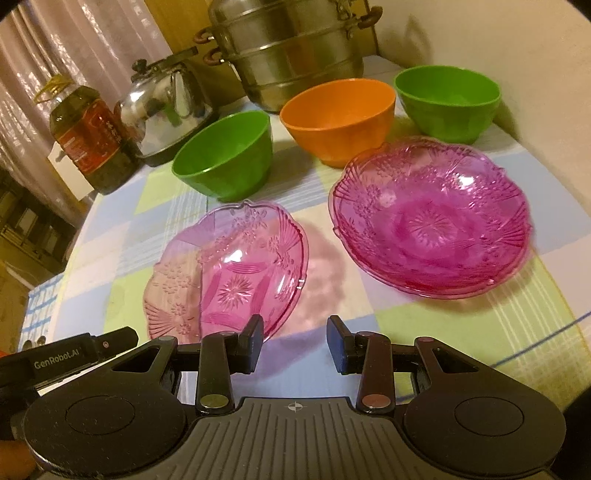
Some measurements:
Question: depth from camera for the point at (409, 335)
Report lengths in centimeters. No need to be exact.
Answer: It's about 20cm away.

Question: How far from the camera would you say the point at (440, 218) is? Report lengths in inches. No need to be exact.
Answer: Somewhere near 10in.

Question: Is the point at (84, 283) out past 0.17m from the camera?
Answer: yes

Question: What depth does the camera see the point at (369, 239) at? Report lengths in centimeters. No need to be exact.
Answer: The depth is 24cm.

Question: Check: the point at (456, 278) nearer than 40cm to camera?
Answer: yes

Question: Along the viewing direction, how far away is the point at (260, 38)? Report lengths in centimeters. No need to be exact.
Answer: About 36cm.

